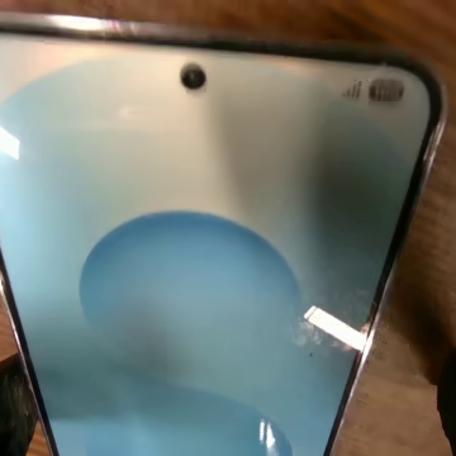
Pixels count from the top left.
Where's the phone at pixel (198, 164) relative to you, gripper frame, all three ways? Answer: To get to the phone: 0.7 centimetres left, 5.2 centimetres up and 0.7 centimetres back.
